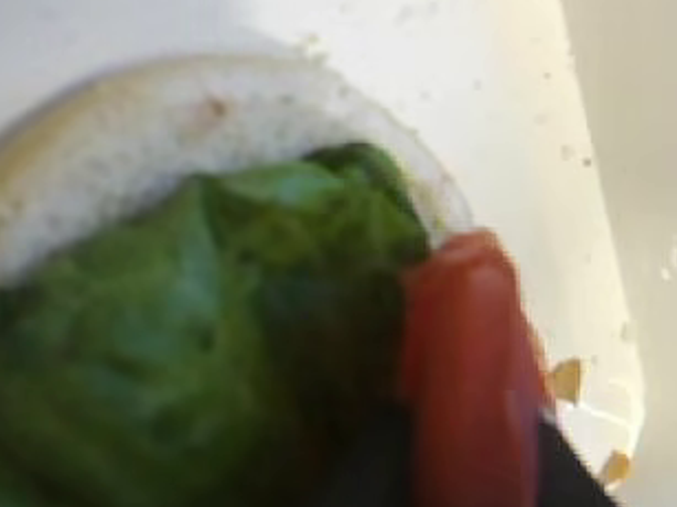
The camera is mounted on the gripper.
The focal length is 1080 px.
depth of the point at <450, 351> ~3.9in.
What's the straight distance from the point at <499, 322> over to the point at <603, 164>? ~4.0in.
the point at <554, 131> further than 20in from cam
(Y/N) N.
